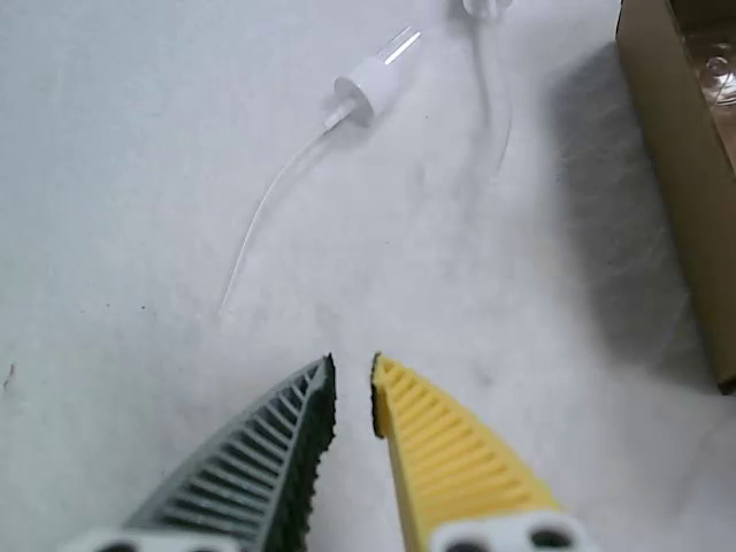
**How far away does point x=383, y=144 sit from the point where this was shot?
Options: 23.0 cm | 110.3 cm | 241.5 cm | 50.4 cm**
23.0 cm

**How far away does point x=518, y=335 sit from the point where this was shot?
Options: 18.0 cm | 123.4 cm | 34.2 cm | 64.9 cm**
18.0 cm

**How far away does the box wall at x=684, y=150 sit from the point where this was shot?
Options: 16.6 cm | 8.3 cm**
16.6 cm

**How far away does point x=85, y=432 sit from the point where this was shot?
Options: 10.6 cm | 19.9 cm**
19.9 cm

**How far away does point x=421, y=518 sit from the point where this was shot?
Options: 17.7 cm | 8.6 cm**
8.6 cm

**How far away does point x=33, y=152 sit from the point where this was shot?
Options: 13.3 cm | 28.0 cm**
28.0 cm

